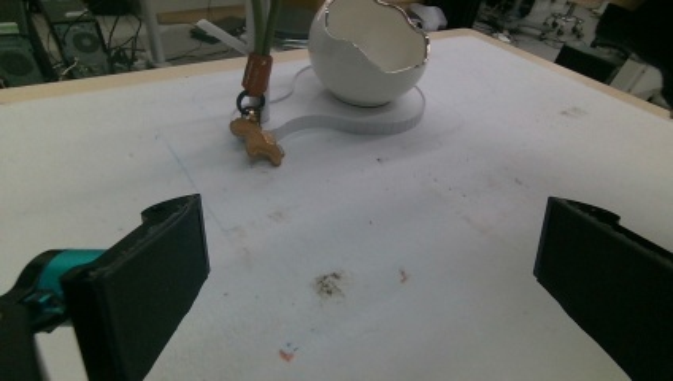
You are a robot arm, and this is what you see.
Question: Pixel (483, 335) or the gold-brown charm near (259, 143): which one is farther away from the camera?
Answer: The gold-brown charm near (259, 143).

Question: i need the depth for the brown leather sleeve near (257, 73)
Give it in centimetres. Roughly is fine.
Answer: 30cm.

Question: Tell me the distance from the viewpoint to pixel (138, 67). Give it in centimetres. Roughly is fine.
Answer: 171cm.

Question: whats closer to the camera pixel (535, 24) or pixel (386, 153)
Answer: Pixel (386, 153).

